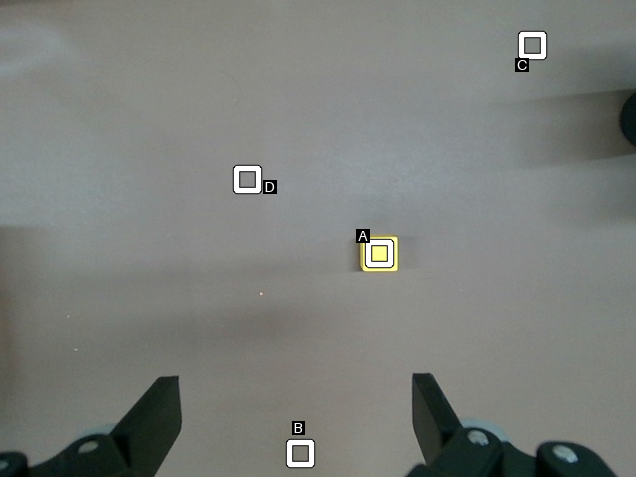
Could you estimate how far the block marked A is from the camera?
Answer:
560 mm
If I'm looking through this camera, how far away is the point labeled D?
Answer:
606 mm
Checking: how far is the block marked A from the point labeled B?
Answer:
355 mm
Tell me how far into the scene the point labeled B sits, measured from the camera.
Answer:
636 mm
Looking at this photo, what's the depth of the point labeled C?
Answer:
577 mm
